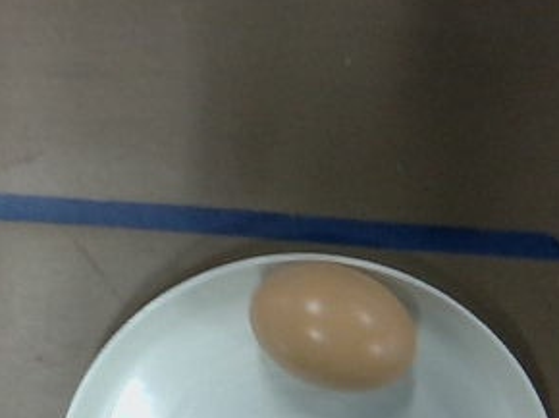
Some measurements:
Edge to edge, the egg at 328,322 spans 5.9 cm.
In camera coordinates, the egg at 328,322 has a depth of 31.9 cm.
